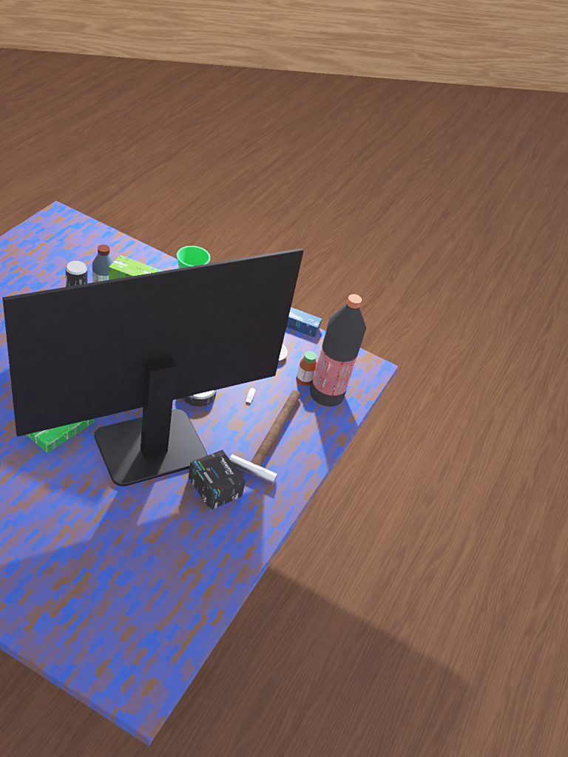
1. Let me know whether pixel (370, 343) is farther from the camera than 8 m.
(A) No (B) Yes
(A) No
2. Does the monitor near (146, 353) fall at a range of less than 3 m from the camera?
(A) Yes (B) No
(A) Yes
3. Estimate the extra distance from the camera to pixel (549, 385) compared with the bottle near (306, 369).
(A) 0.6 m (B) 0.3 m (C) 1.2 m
(C) 1.2 m
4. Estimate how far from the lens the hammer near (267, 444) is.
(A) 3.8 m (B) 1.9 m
(B) 1.9 m
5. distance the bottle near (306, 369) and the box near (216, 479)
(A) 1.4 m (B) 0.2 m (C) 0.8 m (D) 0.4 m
(D) 0.4 m
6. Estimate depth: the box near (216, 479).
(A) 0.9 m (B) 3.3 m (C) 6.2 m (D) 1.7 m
(D) 1.7 m
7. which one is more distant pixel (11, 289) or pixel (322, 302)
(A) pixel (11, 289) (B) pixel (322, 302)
(B) pixel (322, 302)
